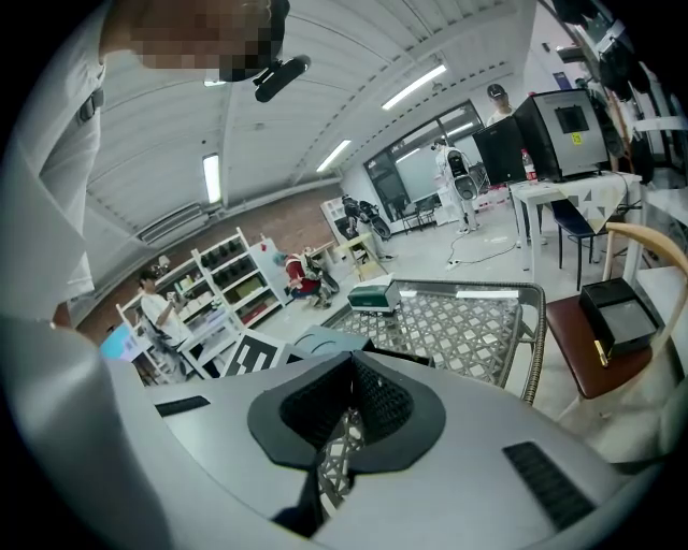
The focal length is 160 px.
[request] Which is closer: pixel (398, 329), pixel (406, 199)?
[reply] Pixel (398, 329).
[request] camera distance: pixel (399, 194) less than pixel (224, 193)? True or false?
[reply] False.
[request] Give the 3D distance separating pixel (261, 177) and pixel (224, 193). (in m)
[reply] 0.98 metres.
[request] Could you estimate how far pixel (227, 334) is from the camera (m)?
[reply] 1.34 metres.
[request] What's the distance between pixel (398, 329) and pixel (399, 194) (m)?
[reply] 4.91 metres.
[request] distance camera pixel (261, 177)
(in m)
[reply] 3.08 metres.
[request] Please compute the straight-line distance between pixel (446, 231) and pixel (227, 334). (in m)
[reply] 3.84 metres.
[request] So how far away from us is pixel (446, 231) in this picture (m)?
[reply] 2.94 metres.
